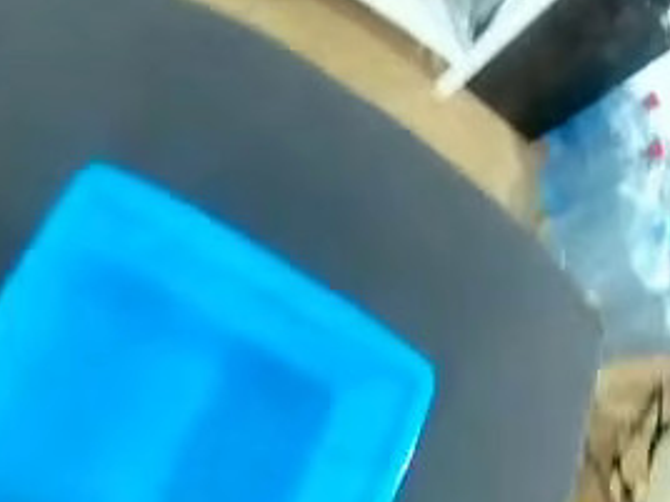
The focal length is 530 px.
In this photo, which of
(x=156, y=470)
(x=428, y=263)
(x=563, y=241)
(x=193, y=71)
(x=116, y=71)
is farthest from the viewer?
(x=563, y=241)

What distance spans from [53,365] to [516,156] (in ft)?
5.42

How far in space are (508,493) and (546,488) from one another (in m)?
0.04

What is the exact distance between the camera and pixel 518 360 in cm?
35.6

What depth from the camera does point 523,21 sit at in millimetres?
1247

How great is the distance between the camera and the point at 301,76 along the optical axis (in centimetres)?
34.0

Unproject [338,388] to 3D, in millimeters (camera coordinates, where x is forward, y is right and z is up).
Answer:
(262, 3, -68)

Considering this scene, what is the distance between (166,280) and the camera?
232mm

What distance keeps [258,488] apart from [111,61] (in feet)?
0.83

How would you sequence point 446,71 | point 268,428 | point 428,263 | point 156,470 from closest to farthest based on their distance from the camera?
point 156,470 < point 268,428 < point 428,263 < point 446,71

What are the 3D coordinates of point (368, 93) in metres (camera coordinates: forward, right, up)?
(1.424, 0.116, 0.430)

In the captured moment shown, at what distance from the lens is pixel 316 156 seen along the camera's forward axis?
32.3 centimetres

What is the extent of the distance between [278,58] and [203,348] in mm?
200

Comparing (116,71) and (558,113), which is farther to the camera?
(558,113)

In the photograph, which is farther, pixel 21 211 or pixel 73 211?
pixel 21 211

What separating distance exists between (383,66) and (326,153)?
1.27 m

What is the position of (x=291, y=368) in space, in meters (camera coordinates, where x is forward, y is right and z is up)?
(0.261, -0.021, -0.058)

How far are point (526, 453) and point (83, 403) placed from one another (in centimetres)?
29.3

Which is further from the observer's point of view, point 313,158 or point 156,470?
point 313,158

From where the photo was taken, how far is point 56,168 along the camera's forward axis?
247 millimetres

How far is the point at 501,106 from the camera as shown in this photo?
64.09 inches

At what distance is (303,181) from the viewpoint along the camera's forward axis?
312 mm

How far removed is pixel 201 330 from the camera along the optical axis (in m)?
0.25
